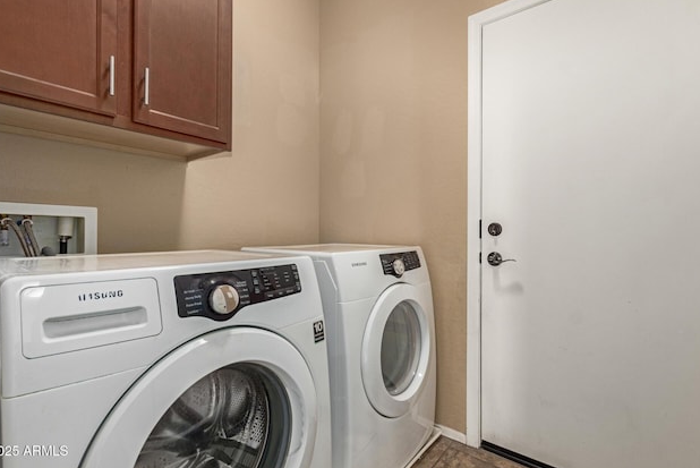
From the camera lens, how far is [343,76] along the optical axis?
2127 mm

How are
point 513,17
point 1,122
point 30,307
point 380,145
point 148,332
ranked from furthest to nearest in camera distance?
point 380,145
point 513,17
point 1,122
point 148,332
point 30,307

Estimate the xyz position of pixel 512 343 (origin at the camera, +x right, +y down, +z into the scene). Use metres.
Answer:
(0.72, 0.49, 1.55)

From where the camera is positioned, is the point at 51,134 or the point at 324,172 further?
the point at 324,172

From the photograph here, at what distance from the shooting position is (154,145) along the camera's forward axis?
4.45 feet

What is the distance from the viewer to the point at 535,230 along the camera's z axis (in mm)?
1489

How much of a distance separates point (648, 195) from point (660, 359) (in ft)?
1.90

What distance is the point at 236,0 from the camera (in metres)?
1.76

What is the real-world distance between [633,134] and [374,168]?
1145mm

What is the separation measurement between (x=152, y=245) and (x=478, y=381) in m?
1.57

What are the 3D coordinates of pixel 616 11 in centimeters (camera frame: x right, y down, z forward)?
(99, -83, 130)

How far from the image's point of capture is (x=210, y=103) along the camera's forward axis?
1.27m

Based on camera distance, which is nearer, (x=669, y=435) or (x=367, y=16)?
(x=669, y=435)

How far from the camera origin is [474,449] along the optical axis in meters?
1.62

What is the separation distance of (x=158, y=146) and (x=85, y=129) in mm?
255

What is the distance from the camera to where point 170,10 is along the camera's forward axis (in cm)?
114

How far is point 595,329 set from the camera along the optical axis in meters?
1.36

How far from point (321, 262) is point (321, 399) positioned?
0.43 metres

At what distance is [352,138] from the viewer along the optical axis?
208 cm

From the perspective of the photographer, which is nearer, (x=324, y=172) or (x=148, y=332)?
(x=148, y=332)

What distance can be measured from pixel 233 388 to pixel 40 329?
48cm

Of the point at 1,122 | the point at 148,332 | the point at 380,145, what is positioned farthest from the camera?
the point at 380,145

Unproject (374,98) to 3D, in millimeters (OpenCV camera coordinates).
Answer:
(139, -776, 1992)
